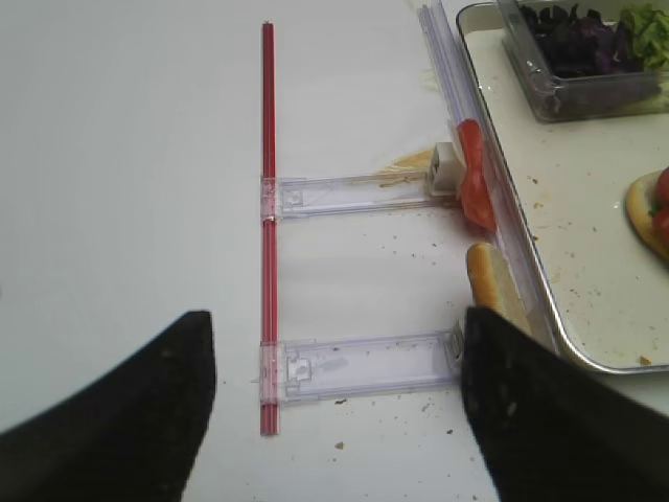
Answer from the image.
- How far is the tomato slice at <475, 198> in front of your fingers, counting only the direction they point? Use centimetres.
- Roughly 23.5 centimetres
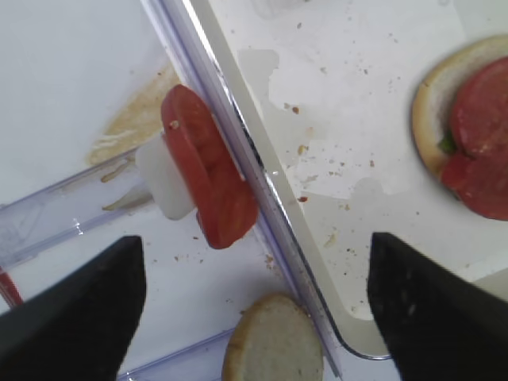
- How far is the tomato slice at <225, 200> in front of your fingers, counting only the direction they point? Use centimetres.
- Roughly 7.4 centimetres
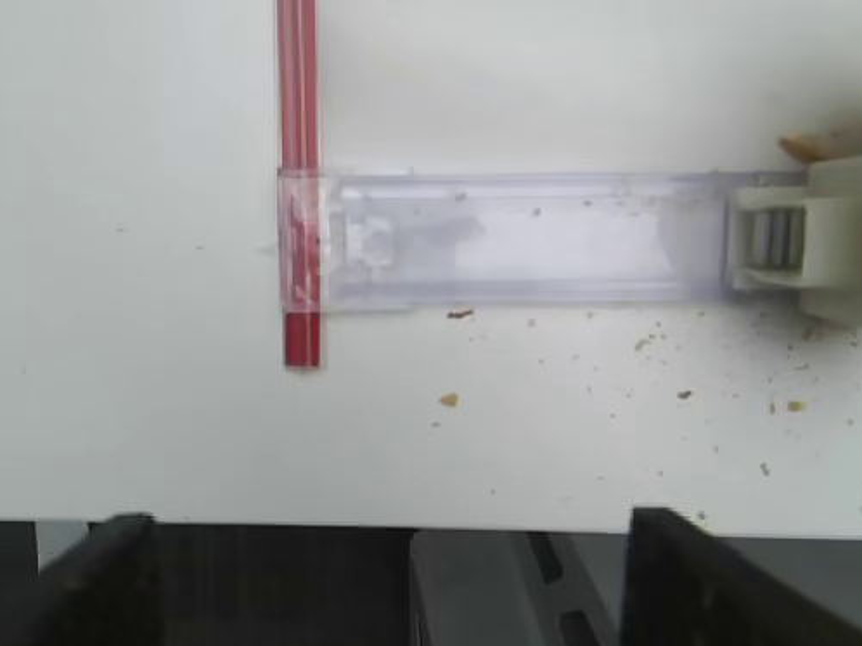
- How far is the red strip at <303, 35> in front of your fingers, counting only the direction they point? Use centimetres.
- Roughly 14.2 centimetres
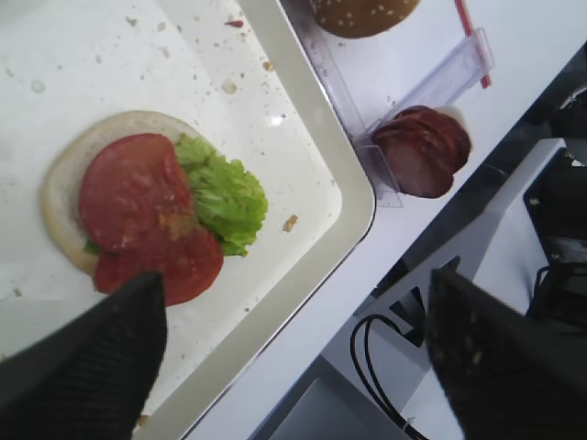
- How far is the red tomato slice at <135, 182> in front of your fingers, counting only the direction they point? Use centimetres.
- Roughly 8.9 centimetres
